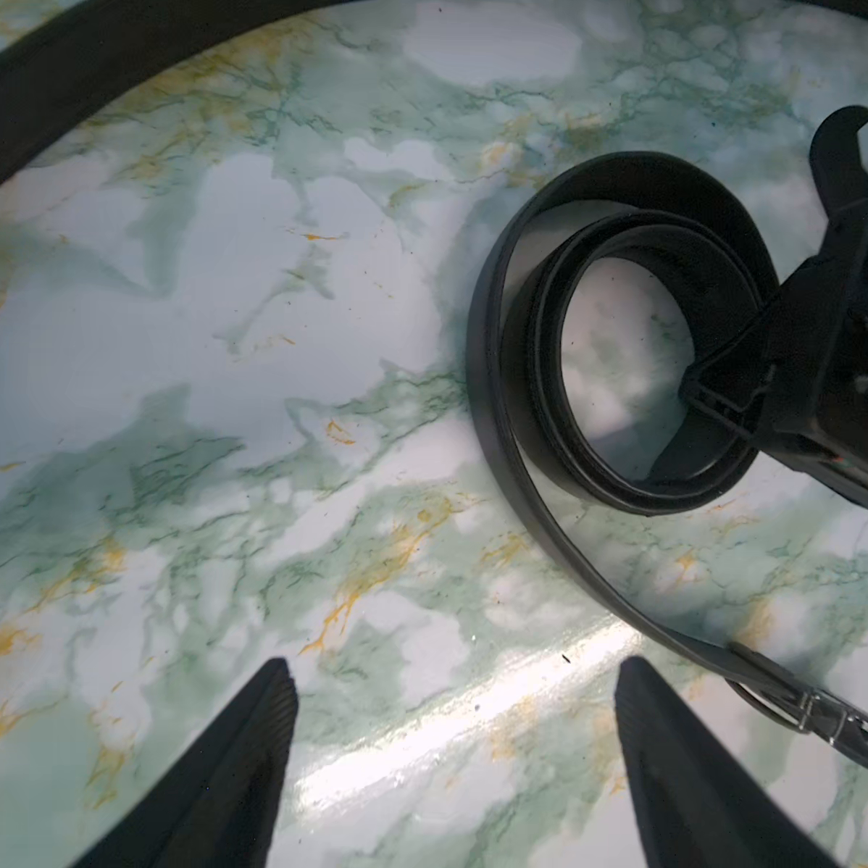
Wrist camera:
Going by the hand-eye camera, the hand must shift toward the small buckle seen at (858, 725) down.
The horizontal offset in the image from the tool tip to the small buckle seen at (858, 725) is 6.9 inches to the right.
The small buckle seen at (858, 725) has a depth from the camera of 8.1 inches.
